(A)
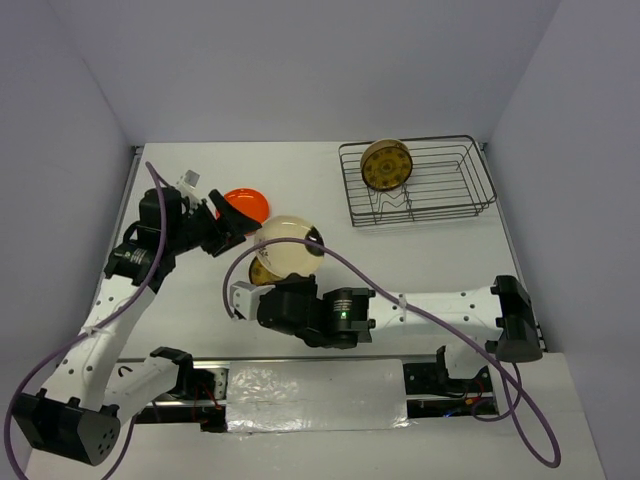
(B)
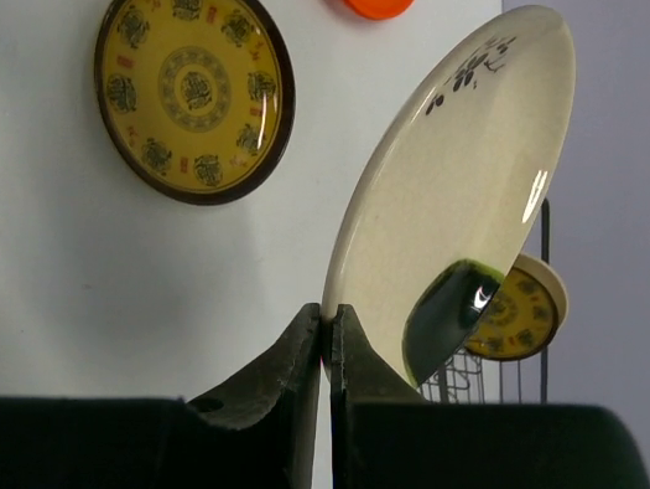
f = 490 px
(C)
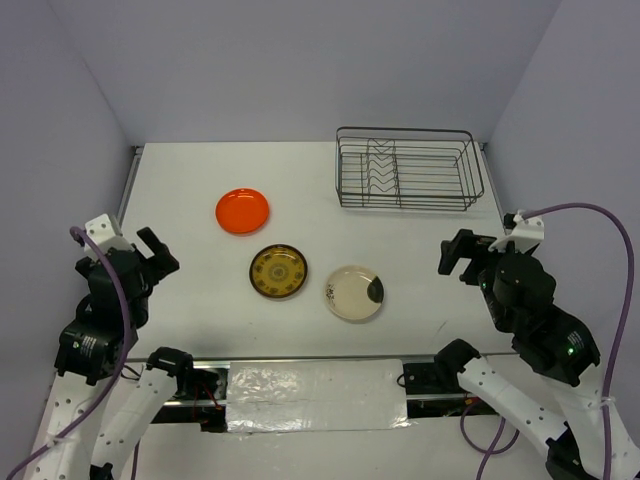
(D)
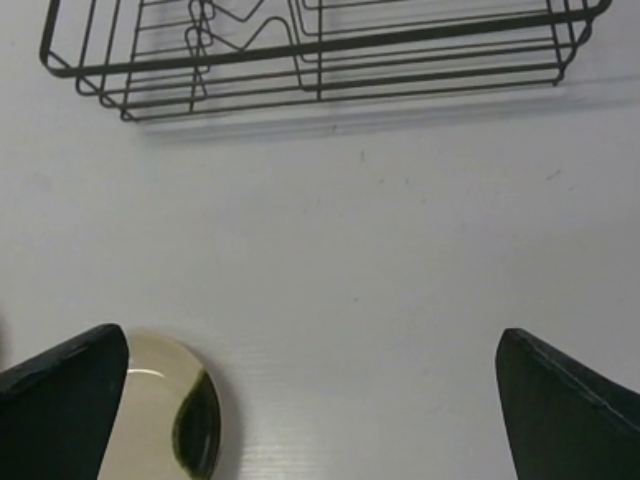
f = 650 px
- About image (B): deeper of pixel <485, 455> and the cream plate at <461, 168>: The cream plate at <461, 168>.
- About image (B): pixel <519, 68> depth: 17 centimetres.
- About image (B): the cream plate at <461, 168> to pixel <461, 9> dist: 46 centimetres.
